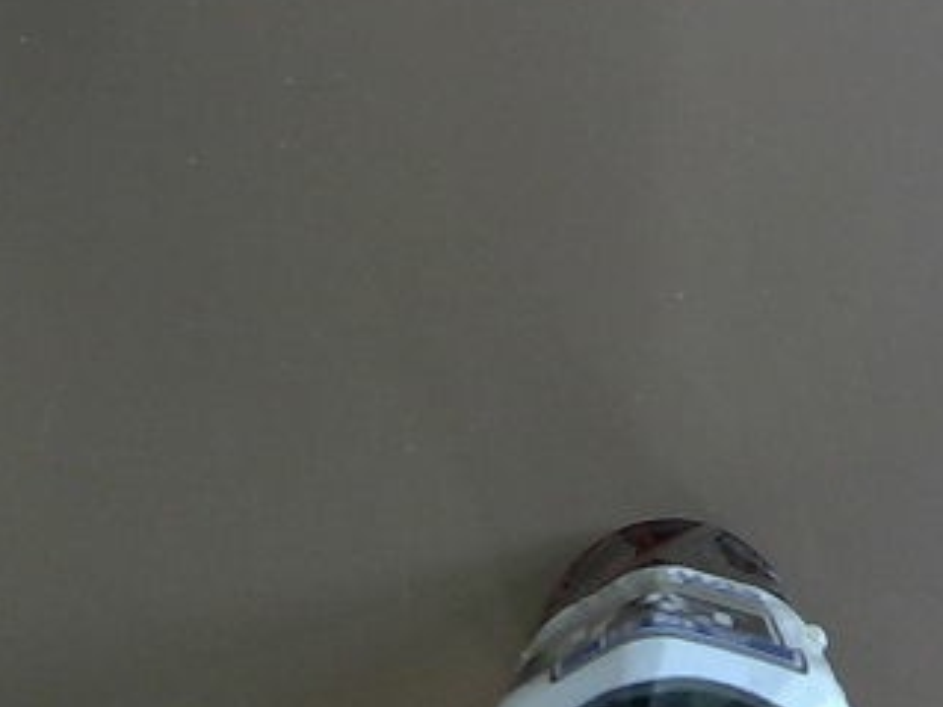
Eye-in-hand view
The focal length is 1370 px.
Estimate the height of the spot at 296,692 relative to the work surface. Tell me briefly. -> It's 0.0 in up.
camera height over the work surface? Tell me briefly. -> It's 14.4 in up.
